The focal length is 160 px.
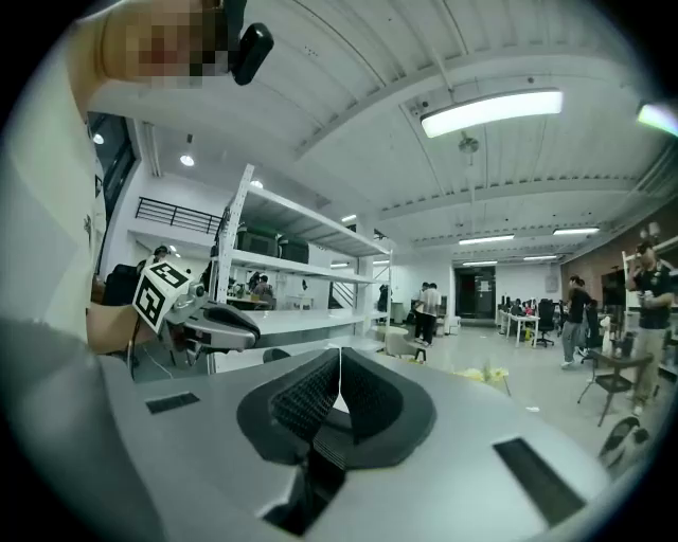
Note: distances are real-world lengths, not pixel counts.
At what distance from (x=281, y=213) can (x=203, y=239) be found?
6598 millimetres

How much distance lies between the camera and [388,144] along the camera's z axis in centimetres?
153.9

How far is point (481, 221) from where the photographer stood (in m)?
2.830

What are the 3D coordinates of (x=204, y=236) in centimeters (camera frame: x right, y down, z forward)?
(-555.0, -139.9, 531.9)

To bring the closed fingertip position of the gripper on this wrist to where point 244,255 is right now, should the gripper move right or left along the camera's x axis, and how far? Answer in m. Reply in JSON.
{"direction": "left", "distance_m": 0.546}

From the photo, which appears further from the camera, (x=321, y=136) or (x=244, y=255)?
(x=321, y=136)

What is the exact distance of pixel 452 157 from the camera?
1.499 meters

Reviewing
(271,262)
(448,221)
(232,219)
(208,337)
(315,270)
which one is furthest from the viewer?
(448,221)

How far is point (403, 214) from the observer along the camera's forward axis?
9.122 ft

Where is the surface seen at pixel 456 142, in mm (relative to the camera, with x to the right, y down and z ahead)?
(1285, -1441, 1274)

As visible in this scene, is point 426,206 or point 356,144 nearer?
point 356,144

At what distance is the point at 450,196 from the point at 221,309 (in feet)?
10.131

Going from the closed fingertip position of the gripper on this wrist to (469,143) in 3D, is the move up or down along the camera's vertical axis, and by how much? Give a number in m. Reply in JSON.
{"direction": "up", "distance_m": 1.153}

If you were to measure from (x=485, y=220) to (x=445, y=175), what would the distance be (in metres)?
1.965

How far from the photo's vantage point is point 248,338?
20.1cm

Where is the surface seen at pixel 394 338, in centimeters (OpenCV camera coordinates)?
(67.2, 85.0, 187.8)

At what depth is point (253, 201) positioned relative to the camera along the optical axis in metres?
0.996

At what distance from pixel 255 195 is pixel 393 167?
6.095 feet

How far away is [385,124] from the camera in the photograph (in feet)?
4.171

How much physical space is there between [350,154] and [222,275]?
6.406ft

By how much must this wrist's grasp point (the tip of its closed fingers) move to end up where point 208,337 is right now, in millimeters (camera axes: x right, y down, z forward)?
(-175, 38, 67)

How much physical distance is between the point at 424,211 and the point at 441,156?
1.077m

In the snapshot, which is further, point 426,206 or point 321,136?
point 426,206

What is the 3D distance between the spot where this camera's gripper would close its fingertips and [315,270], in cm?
113.2

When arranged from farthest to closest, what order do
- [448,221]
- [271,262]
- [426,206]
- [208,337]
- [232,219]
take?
[448,221] → [426,206] → [271,262] → [232,219] → [208,337]

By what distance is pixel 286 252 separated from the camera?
3.968 ft

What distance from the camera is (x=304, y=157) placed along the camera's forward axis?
157.8 cm
